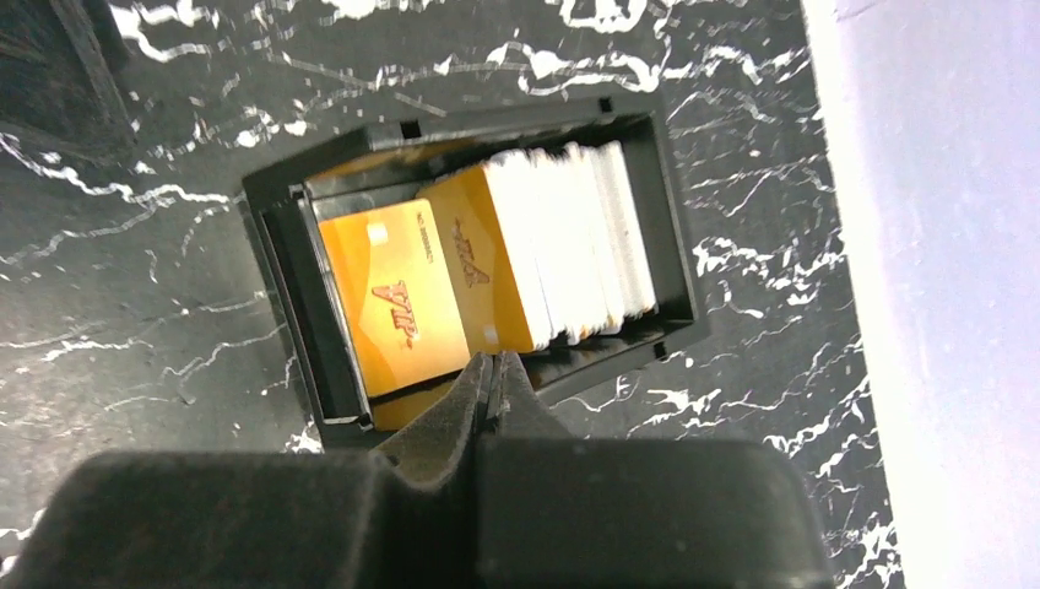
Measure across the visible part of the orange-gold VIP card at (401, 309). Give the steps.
Physical size ≈ 8.4 cm
Edge pixels: (373, 210), (421, 379)
Apparent size = √((421 - 373)² + (379 - 210)²) = 176 px
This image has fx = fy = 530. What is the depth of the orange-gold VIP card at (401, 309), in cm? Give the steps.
Distance = focal length × physical size / apparent size = 530 × 8.4 / 176 = 25.3 cm
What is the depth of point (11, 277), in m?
0.199
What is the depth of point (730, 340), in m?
0.376
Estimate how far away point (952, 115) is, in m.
0.372
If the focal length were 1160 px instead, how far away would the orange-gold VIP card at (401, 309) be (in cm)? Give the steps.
Distance = focal length × physical size / apparent size = 1160 × 8.4 / 176 = 55.4 cm
